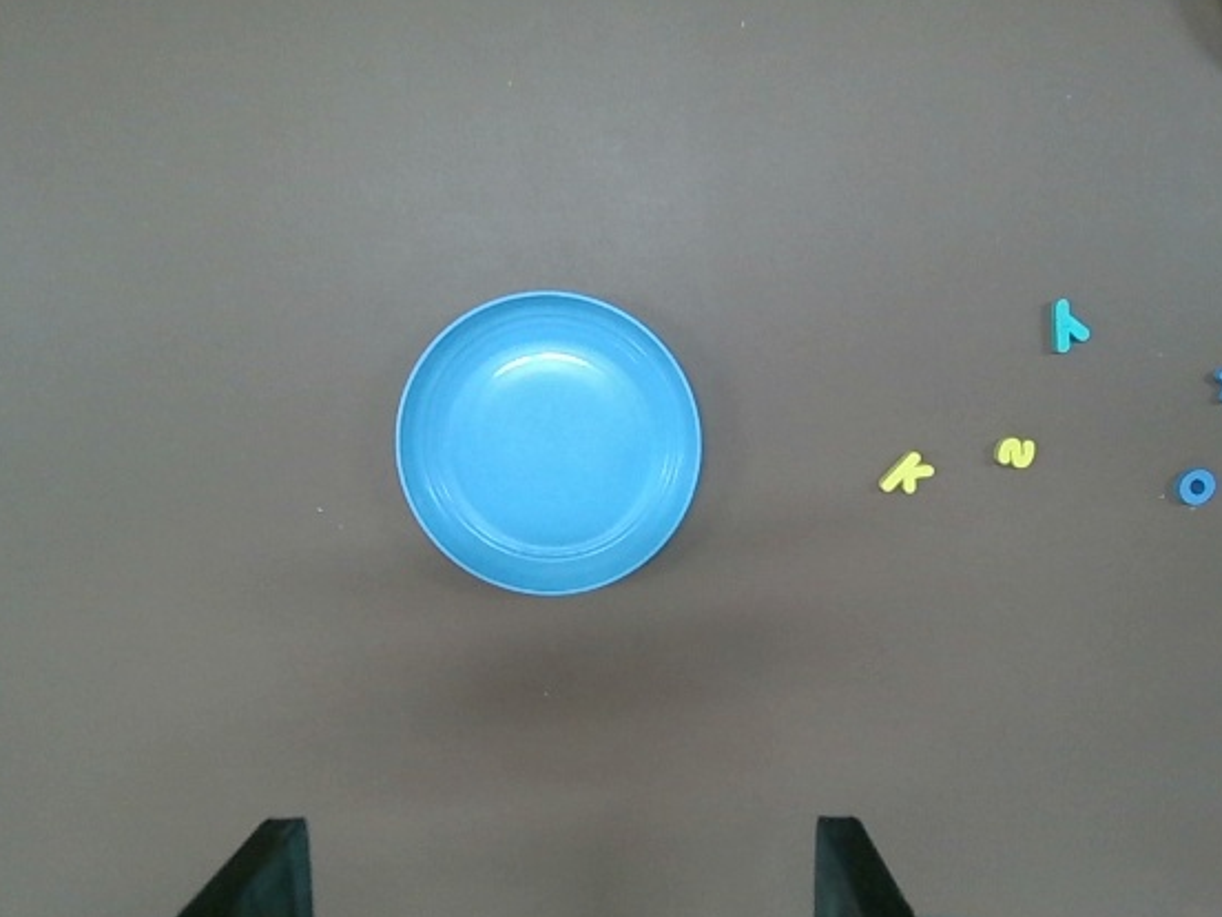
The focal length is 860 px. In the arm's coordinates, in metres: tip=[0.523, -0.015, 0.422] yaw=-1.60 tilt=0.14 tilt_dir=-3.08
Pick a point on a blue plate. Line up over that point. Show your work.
Blue plate: at (547, 419)
Spot straight below the gripper: (596, 465)
Error right in the image: about -0.032 m
Error up in the image: about 0.032 m
Image right, in the arm's axes = (cos(yaw), sin(yaw)) = (cos(-1.60), sin(-1.60)) = (-0.029, -1.000)
Image up, in the arm's axes = (-sin(yaw), cos(yaw)) = (1.000, -0.029)
Move = error right * image right + error up * image up = -0.032 * (-0.029, -1.000) + 0.032 * (1.000, -0.029) = (0.033, 0.031) m
Goal = tip + move = (0.523, -0.015) + (0.033, 0.031) = (0.556, 0.016) m
Distance to move = sqrt(0.033^2 + 0.031^2) = 0.045 m
Lined up before moving (within 0.02 m)? 0.045 >= 0.02, so no
